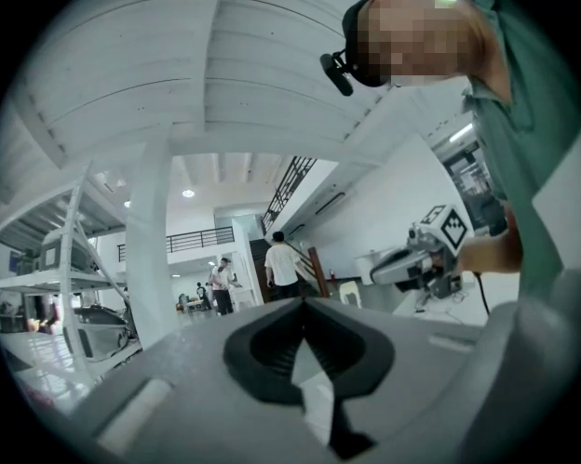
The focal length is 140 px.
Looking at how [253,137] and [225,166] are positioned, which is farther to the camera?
[225,166]

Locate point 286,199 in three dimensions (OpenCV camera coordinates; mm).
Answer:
(-149, -1142, 4835)

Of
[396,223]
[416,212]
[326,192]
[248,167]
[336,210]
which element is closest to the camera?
[416,212]

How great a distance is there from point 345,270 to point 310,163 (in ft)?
11.469

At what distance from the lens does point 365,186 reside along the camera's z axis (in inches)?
124.58

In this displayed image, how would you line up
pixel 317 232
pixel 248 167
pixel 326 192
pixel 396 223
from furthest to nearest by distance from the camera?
pixel 248 167 → pixel 317 232 → pixel 326 192 → pixel 396 223

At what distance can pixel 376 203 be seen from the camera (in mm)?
2999

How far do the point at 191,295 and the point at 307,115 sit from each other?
8.201m

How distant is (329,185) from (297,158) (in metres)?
1.246

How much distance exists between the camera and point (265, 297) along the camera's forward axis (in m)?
2.675

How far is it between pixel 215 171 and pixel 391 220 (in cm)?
697.0

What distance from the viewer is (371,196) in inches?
120.97

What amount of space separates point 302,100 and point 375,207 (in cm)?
280.6

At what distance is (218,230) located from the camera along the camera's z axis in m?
6.237

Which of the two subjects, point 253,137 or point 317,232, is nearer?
point 253,137

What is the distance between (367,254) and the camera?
2965 mm

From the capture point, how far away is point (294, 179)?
4.138 meters

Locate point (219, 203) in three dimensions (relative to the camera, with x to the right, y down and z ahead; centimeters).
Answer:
(-352.3, -142.1, 649.0)

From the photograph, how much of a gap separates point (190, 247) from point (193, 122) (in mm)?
5666

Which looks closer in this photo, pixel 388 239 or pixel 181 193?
pixel 388 239

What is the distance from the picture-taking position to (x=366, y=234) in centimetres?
343.0

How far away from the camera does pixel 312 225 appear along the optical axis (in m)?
5.463

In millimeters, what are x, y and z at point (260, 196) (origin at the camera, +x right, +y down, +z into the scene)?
(-1651, -1926, 7449)
